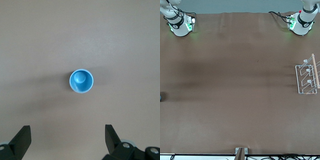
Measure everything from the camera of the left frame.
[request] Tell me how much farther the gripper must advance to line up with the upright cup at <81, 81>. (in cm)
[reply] About 36.1 cm
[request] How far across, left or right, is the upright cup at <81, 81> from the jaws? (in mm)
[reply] 36 mm to the right
